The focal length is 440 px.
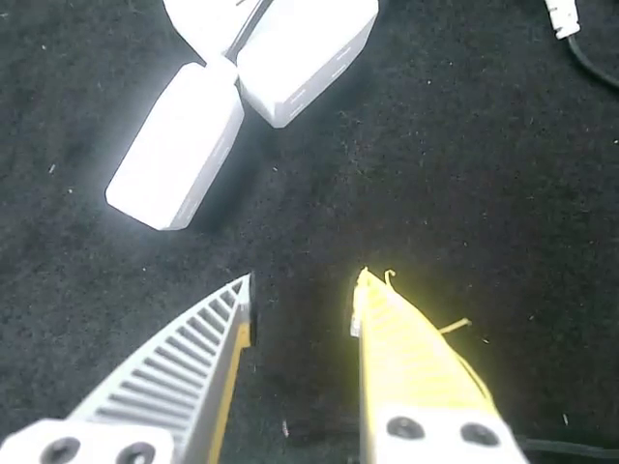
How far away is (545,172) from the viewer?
0.536 feet

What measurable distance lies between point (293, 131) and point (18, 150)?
3.98 inches

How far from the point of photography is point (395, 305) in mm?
109

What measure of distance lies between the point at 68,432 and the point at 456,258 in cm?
13.0

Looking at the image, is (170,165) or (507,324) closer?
(170,165)

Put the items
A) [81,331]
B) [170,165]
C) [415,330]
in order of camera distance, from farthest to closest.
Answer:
[81,331] > [170,165] > [415,330]

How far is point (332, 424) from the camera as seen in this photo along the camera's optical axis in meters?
0.15

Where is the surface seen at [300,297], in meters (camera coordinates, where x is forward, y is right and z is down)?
(0.155, 0.001, 0.026)

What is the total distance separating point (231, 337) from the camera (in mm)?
103

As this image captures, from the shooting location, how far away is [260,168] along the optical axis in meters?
0.16

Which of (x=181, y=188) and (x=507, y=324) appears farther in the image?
(x=507, y=324)

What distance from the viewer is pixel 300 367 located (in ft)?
0.50

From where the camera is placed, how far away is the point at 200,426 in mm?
79

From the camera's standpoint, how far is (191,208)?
145 millimetres

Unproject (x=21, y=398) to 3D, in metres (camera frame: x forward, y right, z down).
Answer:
(0.148, -0.093, 0.059)

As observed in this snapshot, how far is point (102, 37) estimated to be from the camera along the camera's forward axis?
0.561ft

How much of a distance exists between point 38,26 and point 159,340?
0.14m

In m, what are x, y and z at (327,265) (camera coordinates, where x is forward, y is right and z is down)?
(0.157, 0.010, 0.015)

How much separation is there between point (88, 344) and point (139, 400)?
0.08 meters

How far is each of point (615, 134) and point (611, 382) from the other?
0.09 m

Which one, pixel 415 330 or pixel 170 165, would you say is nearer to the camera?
pixel 415 330

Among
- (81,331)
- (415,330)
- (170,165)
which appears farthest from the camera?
(81,331)

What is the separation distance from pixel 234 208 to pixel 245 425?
7.5 cm
